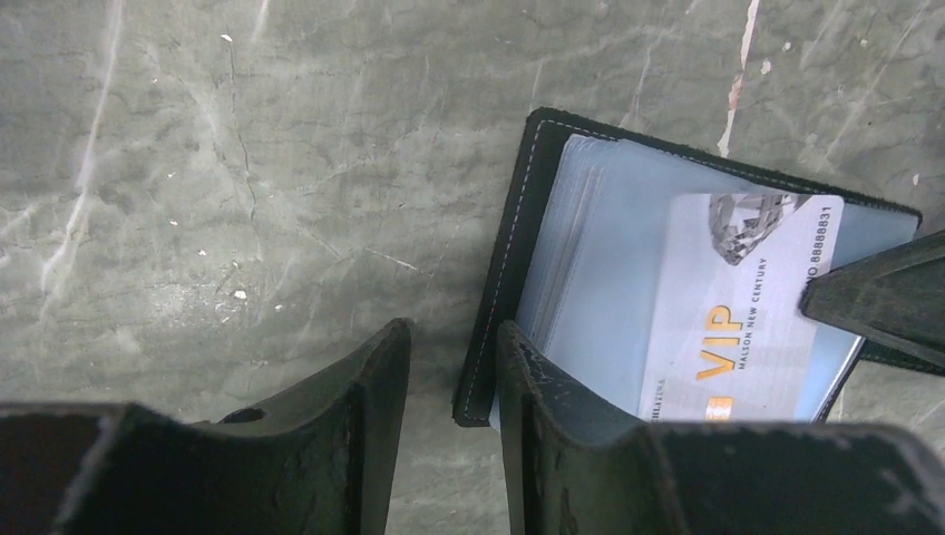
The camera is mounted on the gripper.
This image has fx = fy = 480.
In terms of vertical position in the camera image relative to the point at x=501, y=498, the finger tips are further up.
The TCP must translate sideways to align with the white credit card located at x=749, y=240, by 9.1 centimetres to the right.
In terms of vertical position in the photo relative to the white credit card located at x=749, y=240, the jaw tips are further down.
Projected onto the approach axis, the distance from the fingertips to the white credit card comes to 1.9 centimetres.
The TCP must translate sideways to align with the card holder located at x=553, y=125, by 3.0 centimetres to the right.
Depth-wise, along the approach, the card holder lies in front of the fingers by 4.1 centimetres.
